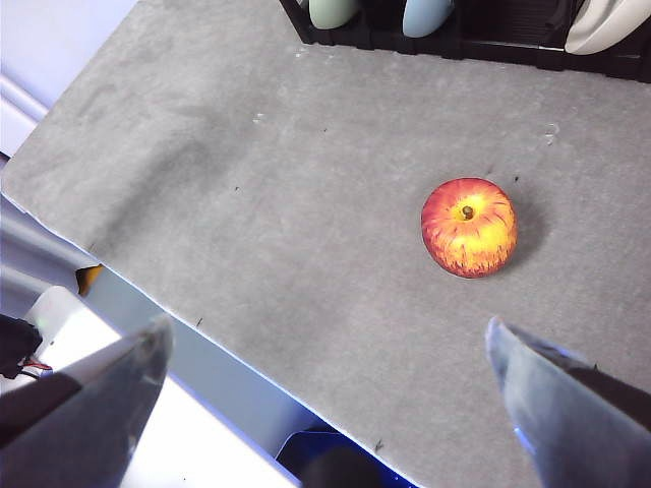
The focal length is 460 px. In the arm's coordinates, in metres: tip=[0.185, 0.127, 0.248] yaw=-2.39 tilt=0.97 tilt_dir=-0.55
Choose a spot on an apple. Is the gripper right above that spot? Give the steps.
Apple: at (469, 223)
Going straight down, the gripper lands at: (448, 445)
Gap right in the image: about 0.041 m
Gap up in the image: about 0.136 m
Image right, in the arm's axes = (cos(yaw), sin(yaw)) = (cos(-2.39), sin(-2.39)) = (-0.731, -0.683)
Image up, in the arm's axes = (-sin(yaw), cos(yaw)) = (0.683, -0.731)
Move = gap right * image right + gap up * image up = 0.041 * (-0.731, -0.683) + 0.136 * (0.683, -0.731) = (0.063, -0.127) m
Goal = tip + move = (0.185, 0.127) + (0.063, -0.127) = (0.248, 0.000) m
Length of the move = sqrt(0.063^2 + (-0.127)^2) = 0.142 m
Lined up (within 0.02 m)? 0.142 >= 0.02, so no
